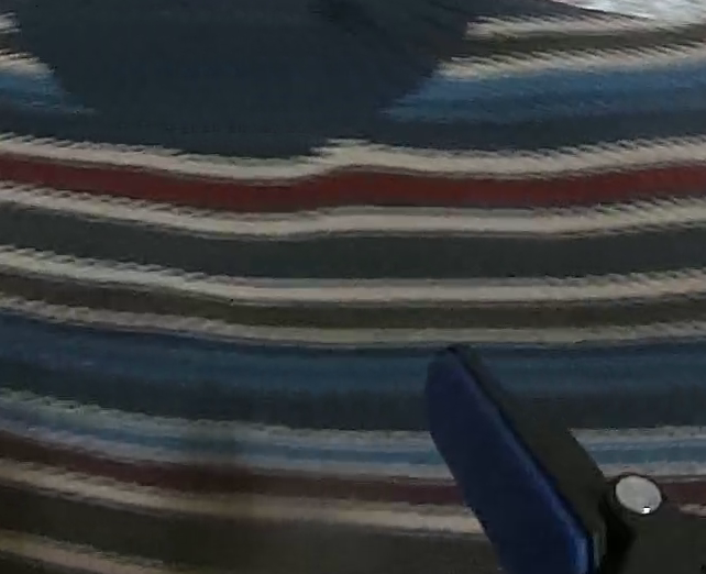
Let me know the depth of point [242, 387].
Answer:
approx. 19.7 centimeters
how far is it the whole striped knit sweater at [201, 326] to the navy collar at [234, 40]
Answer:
approx. 11.0 centimeters
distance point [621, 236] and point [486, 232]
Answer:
approx. 4.7 centimeters
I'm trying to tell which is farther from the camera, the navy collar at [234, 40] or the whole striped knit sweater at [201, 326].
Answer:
the navy collar
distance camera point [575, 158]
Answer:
approx. 22.5 centimeters
